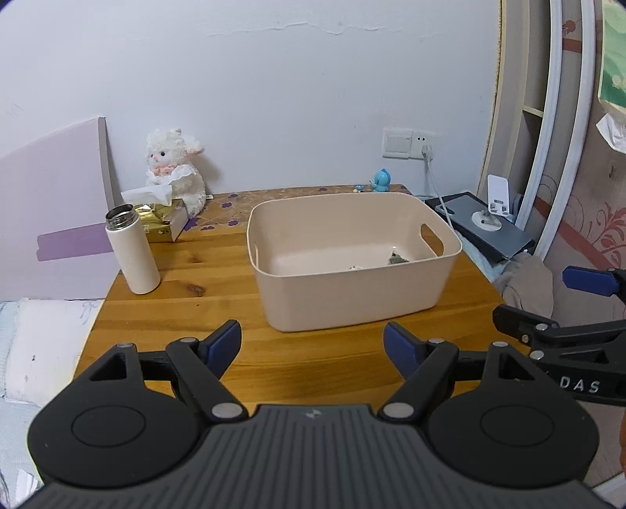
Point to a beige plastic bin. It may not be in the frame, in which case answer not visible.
<352, 297>
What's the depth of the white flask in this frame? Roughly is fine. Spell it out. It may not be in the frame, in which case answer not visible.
four hundred fifteen millimetres
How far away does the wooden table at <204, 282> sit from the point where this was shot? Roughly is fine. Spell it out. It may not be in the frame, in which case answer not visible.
four hundred ninety-eight millimetres
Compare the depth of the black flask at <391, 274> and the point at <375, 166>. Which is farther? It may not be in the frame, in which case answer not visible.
not visible
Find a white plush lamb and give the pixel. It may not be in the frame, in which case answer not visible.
<174, 172>
